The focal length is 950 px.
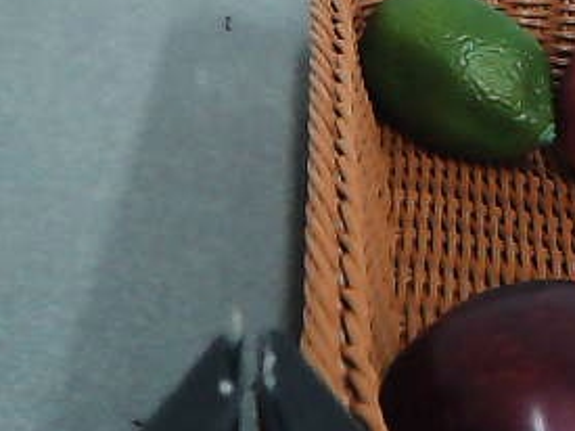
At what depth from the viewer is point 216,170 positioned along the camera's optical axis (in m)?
0.364

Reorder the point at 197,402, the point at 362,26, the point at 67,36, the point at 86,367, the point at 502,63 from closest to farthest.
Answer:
the point at 197,402, the point at 86,367, the point at 502,63, the point at 362,26, the point at 67,36

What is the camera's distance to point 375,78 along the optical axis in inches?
14.69

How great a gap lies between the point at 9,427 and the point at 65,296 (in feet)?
0.172

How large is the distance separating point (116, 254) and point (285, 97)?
0.132 metres

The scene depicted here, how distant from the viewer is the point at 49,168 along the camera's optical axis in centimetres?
34.8

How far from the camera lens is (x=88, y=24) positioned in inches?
17.37

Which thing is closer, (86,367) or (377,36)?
(86,367)

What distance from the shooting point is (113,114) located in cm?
38.4

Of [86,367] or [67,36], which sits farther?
[67,36]

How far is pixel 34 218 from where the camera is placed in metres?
0.324

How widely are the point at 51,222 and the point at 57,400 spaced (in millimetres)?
78

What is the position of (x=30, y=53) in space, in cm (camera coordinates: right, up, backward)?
(-11.4, 7.1, -41.2)

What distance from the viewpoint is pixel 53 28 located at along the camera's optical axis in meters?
0.433

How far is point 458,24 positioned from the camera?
0.354m

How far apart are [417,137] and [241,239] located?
0.088 m

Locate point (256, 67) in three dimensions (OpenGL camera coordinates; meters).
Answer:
(-0.014, 0.068, -0.435)

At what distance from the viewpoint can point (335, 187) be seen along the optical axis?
0.255 meters

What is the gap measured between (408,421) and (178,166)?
0.170 metres

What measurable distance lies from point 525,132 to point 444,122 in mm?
30

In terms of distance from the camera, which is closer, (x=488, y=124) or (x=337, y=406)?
(x=337, y=406)

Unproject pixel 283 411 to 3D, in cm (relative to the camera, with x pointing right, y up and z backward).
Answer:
(0.0, -2.1, -10.4)

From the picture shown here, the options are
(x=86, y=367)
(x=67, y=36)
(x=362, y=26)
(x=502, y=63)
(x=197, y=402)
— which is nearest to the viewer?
(x=197, y=402)
